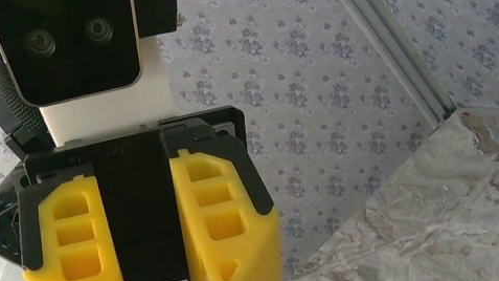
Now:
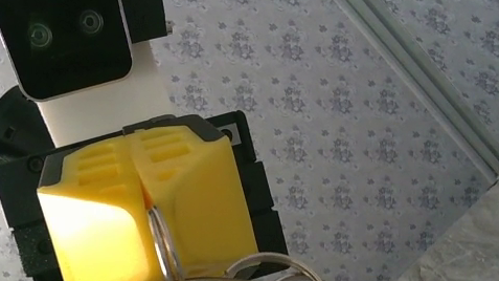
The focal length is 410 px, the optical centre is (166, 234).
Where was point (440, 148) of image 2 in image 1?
[390, 94]
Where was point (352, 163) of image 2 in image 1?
[308, 109]
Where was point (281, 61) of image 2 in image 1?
[239, 0]
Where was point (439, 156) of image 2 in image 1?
[389, 102]
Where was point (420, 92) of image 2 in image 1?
[373, 37]
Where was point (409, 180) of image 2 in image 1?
[360, 126]
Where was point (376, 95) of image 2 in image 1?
[331, 39]
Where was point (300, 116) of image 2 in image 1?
[257, 60]
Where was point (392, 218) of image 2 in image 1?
[343, 163]
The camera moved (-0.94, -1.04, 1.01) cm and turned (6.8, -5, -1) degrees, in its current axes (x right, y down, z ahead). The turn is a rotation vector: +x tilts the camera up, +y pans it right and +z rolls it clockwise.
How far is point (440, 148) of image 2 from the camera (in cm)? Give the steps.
Match in image 1: (390, 94)
Lens distortion: small
Without the rotation = (390, 94) rotated by (-6.8, 5, 1) degrees = (433, 145)
Parallax in x = 433 - 440 = -7 px, too small to triangulate
Estimated depth: about 75.3 cm
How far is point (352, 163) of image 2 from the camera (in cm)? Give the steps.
Match in image 1: (308, 109)
Lens distortion: small
Without the rotation = (308, 109) rotated by (-6.8, 5, 1) degrees = (346, 160)
Parallax in x = 346 - 352 = -6 px, too small to triangulate
Estimated depth: about 75.0 cm
